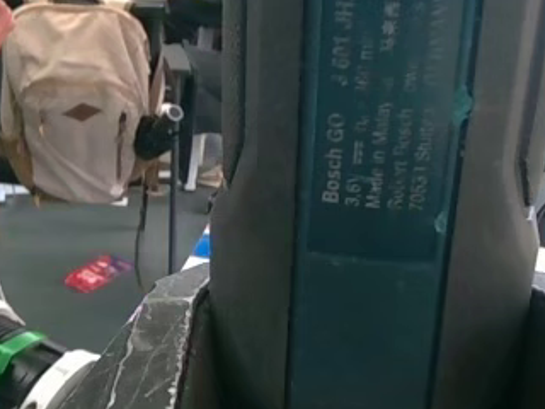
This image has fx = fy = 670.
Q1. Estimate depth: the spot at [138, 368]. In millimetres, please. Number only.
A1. 66

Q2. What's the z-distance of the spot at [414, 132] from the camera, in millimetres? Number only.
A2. 61

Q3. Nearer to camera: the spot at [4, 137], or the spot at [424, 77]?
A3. spot at [424, 77]

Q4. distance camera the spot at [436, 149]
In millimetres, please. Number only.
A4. 61

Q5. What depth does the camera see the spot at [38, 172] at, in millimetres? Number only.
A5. 1370

